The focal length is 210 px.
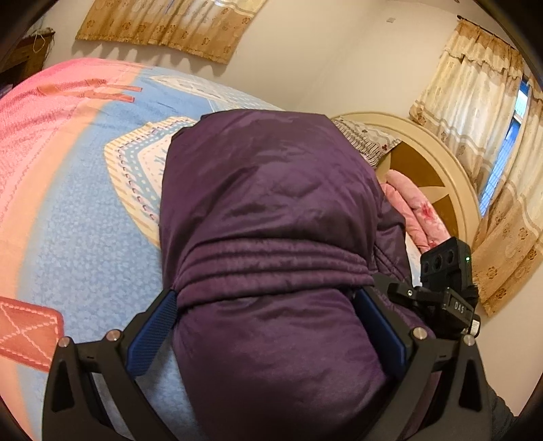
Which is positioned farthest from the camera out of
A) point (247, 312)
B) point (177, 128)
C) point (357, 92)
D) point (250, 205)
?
point (357, 92)

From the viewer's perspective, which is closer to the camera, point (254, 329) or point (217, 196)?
point (254, 329)

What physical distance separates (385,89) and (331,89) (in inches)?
23.82

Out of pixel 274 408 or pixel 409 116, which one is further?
pixel 409 116

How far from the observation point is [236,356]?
7.3cm

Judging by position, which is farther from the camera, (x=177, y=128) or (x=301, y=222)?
(x=177, y=128)

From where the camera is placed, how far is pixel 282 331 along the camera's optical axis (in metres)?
0.076

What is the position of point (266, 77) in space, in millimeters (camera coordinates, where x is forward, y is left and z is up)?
(1622, -20, 1484)

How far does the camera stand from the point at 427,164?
0.916m

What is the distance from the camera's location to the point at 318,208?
10.5 centimetres

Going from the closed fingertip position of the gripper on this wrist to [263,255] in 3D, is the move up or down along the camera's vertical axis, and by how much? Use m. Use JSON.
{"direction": "up", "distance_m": 0.023}

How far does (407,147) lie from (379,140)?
0.204 m

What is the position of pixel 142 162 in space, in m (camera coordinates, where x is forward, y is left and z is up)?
(0.231, 0.161, 0.089)

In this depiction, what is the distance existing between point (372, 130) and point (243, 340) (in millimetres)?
1551

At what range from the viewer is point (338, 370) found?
0.202 ft

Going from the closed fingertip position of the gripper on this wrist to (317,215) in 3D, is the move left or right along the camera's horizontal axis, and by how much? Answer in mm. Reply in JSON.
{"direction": "right", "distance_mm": 27}

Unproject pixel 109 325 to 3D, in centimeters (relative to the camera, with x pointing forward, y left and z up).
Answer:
(10.6, 11.1, -6.8)

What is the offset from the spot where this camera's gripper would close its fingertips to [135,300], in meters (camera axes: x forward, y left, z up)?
(0.002, 0.100, -0.020)

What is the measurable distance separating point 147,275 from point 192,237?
0.075m

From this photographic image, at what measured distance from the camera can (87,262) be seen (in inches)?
4.85

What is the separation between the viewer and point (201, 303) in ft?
0.308

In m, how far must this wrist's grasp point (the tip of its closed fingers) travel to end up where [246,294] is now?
0.043

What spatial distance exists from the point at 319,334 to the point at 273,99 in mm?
2244

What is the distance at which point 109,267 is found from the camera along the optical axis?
0.440ft

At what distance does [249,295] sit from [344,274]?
0.160 feet

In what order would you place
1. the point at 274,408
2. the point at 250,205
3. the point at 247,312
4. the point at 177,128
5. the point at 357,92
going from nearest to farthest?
the point at 274,408 < the point at 247,312 < the point at 250,205 < the point at 177,128 < the point at 357,92

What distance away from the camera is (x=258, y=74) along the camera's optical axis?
5.155 feet
